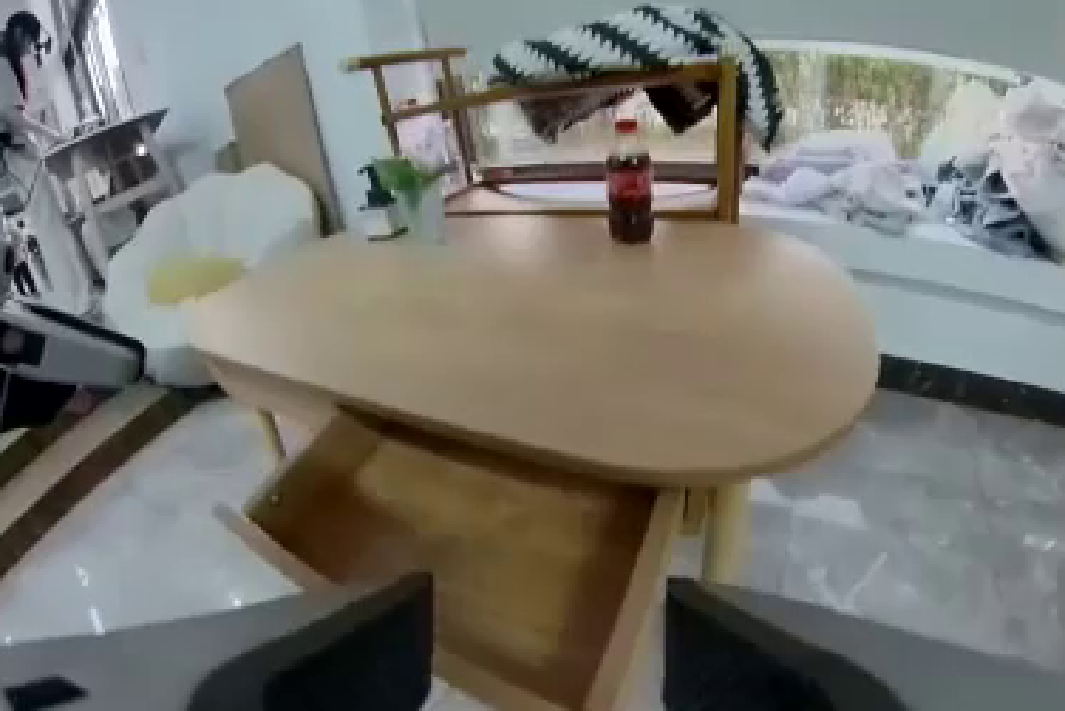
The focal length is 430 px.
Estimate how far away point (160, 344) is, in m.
1.023
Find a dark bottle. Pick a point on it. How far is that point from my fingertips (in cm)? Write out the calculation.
Where the fingertips would meet: pixel (528, 578), depth ≈ 10.7 cm
Dark bottle: pixel (627, 191), depth ≈ 51.6 cm
Ahead = object depth − fingertip depth = 51.6 − 10.7 = 40.9 cm
Right of the fingertips ≈ 10.0 cm
Down from the fingertips ≈ -28.9 cm
Distance = √(ahead² + right² + down²) = √(40.9² + 10.0² + (-28.9)²) = 51.1 cm
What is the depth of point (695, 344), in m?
0.357
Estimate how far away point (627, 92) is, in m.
0.842
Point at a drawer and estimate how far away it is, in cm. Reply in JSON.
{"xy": [477, 567], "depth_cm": 33.2}
